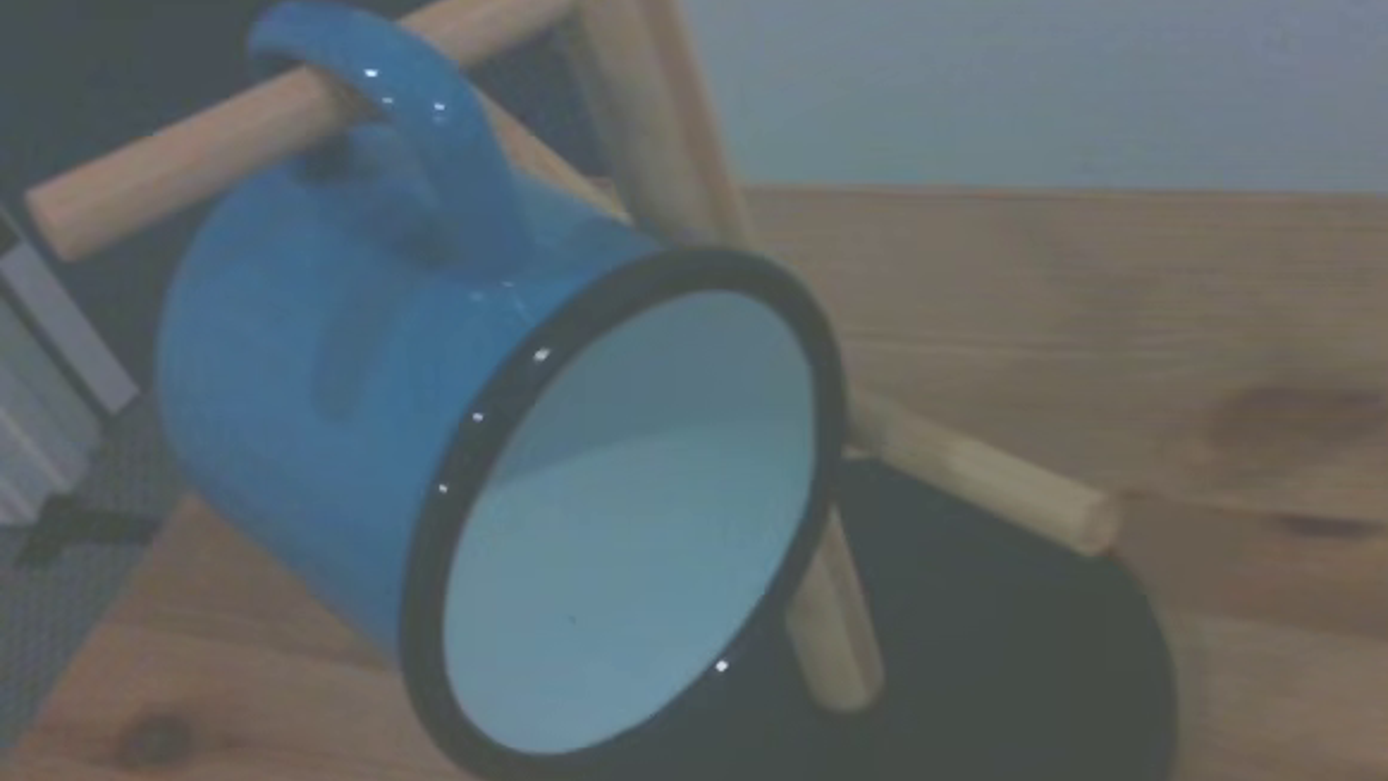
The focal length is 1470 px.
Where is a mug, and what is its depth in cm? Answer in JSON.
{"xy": [581, 507], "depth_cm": 23.7}
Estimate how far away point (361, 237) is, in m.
0.222
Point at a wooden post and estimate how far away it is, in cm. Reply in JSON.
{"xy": [629, 44], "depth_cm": 22.5}
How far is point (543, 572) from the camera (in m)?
0.236
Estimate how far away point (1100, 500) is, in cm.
23.7
